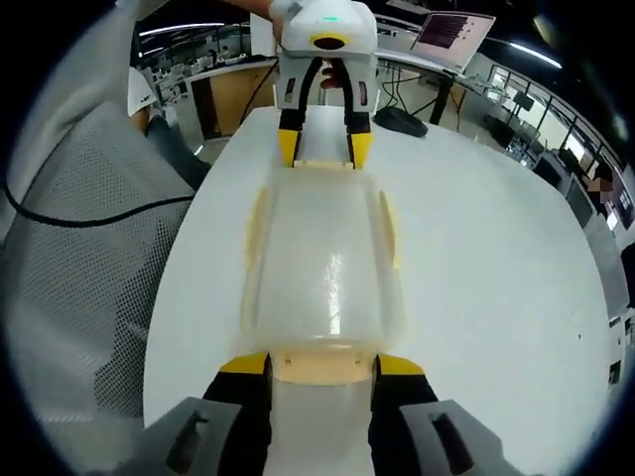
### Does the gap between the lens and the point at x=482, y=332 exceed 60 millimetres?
yes

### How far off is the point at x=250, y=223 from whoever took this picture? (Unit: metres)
0.183

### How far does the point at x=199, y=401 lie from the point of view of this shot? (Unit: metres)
0.056

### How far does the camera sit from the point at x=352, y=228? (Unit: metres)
0.184

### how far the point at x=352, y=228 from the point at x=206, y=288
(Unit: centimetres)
13.4

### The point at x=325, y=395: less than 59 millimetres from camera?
no

